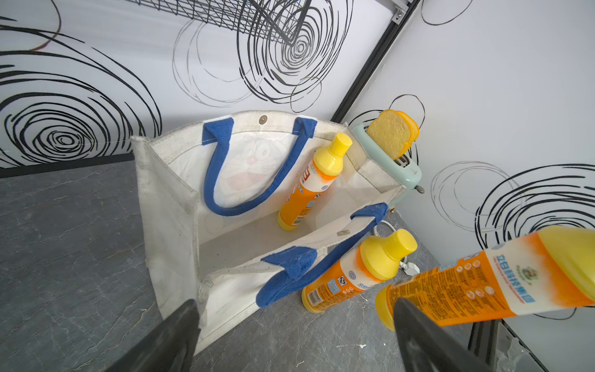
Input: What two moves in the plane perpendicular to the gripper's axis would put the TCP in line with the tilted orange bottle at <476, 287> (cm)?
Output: Right: 16.7 cm, down: 7.4 cm.
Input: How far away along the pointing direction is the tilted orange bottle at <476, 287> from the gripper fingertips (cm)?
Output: About 7.0 cm.
